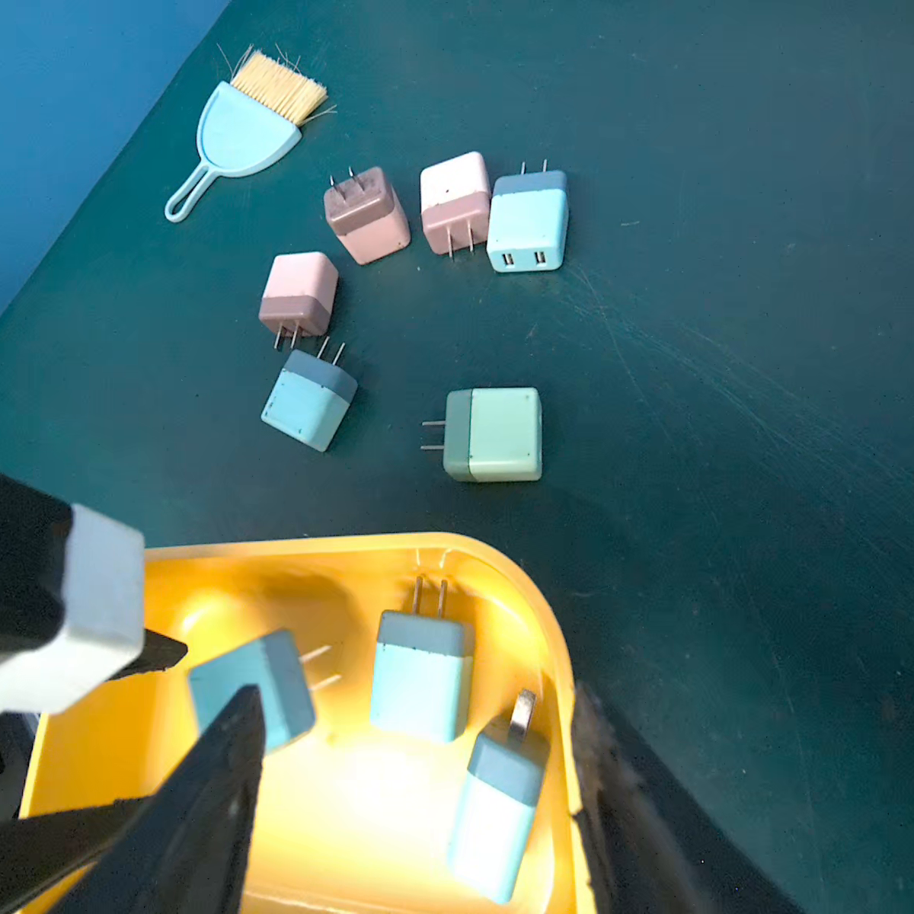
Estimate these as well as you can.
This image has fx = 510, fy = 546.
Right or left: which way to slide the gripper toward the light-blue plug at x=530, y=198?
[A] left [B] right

[B] right

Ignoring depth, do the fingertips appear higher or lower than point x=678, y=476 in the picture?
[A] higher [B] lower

[B] lower

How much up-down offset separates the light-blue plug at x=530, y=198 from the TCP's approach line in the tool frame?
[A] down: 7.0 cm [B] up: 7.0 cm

[B] up: 7.0 cm

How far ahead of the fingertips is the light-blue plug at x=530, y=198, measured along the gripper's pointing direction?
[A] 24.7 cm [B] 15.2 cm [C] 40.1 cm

[A] 24.7 cm

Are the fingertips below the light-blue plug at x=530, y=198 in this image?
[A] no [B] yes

[B] yes

